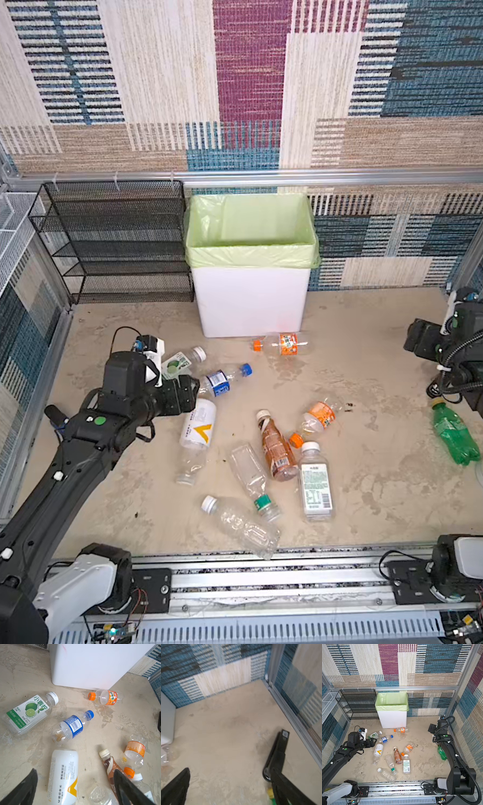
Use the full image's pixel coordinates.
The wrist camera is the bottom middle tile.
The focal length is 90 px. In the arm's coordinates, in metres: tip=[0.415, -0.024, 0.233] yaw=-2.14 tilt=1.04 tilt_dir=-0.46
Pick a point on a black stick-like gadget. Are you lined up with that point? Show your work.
Black stick-like gadget: pixel (278, 750)
Going straight down, the gripper lands at: (243, 780)
Offset right in the image ~ 0.103 m
Offset up in the image ~ 0.064 m
Image right, in the arm's axes = (cos(yaw), sin(yaw)) = (cos(-2.14), sin(-2.14)) = (-0.539, -0.842)
Image up, in the arm's axes = (-sin(yaw), cos(yaw)) = (0.842, -0.539)
Move = offset right * image right + offset up * image up = 0.103 * (-0.539, -0.842) + 0.064 * (0.842, -0.539) = (-0.002, -0.121) m
New position = tip + move = (0.415, -0.024) + (-0.002, -0.121) = (0.413, -0.145) m
Distance to move = sqrt((-0.002)**2 + (-0.121)**2) = 0.121 m
Lined up (within 0.02 m)? 0.121 >= 0.02, so no
